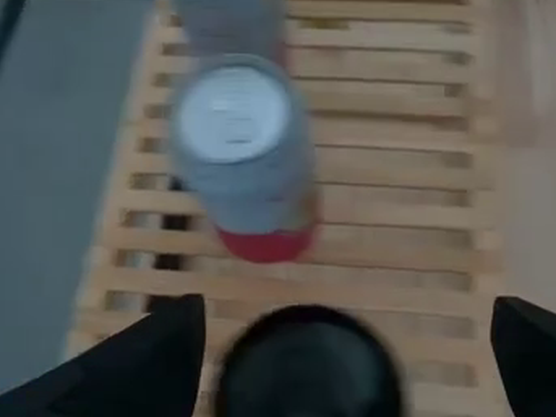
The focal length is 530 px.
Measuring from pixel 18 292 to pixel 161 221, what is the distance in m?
1.239

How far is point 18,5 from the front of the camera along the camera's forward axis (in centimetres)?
182.3

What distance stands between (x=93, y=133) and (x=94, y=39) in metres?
0.349

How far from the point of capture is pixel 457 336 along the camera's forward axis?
28.5 cm

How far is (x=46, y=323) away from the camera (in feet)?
4.458

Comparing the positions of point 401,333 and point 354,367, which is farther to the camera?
point 401,333

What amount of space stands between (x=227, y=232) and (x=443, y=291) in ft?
0.417

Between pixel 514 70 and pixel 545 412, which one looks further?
pixel 514 70

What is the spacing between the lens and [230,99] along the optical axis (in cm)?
22.2

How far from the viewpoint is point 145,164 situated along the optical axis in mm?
357

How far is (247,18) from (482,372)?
0.219 metres

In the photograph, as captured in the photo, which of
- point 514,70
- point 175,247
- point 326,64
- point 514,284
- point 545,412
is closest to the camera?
point 545,412

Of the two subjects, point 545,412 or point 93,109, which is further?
point 93,109

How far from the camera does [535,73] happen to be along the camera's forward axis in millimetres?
541

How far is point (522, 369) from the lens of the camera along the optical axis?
9.3 centimetres

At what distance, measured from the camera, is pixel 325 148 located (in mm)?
346

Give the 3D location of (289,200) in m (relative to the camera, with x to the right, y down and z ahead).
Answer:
(0.006, -0.004, 0.248)

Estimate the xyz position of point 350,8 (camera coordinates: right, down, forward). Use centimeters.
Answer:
(5.4, -14.6, 38.8)

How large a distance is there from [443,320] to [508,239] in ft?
0.727

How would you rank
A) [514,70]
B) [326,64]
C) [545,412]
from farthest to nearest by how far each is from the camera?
[514,70] > [326,64] > [545,412]

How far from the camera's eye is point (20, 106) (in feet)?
5.417

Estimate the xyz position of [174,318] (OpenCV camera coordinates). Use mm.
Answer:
(-18, 19, 91)

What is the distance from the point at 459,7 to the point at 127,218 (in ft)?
0.907
